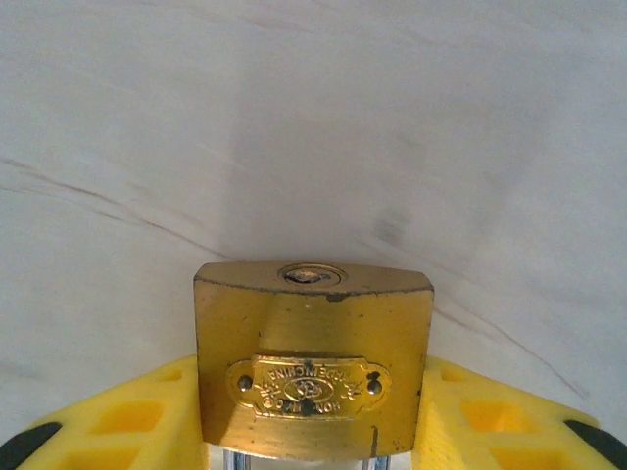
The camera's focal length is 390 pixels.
distance camera to the spot at (x=102, y=260) (millimeters) = 91
distance from camera to the brass padlock @ (x=313, y=313) (millimeters) = 70
camera depth of the spot at (x=207, y=33) (millimeters) = 84
camera depth of the spot at (x=25, y=97) (millimeters) = 84
the spot at (x=533, y=34) distance to camera (millimeters) = 86
range to the spot at (x=411, y=415) (millimeters) = 65
